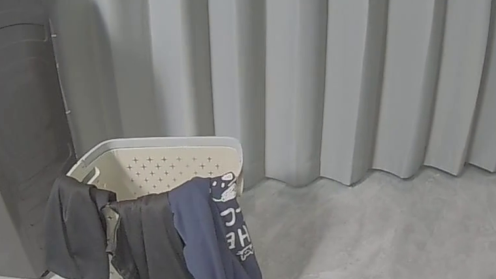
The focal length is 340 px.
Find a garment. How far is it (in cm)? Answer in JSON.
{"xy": [209, 218], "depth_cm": 58.9}
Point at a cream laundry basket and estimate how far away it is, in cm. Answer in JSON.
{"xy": [143, 166], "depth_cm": 87.2}
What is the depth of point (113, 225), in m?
0.66
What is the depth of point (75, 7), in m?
1.00
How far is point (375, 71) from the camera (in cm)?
113.2
